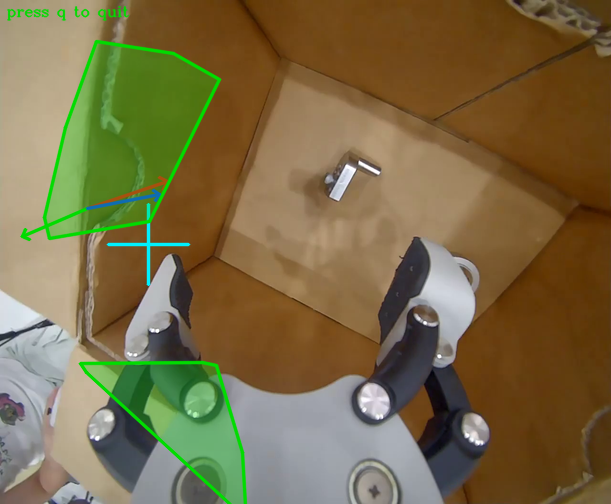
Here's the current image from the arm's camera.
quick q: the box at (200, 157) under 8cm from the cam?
No.

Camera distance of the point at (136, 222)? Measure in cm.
13.4

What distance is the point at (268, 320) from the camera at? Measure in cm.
22.4

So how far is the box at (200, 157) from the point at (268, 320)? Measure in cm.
15.7

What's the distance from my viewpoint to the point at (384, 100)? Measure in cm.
18.7

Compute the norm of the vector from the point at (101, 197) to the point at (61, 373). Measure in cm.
79.6

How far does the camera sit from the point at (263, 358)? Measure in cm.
18.6

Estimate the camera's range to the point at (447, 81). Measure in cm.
11.3

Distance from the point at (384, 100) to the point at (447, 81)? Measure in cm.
8.2

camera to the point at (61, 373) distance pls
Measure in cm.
55.3

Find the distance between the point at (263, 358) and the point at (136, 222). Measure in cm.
13.9

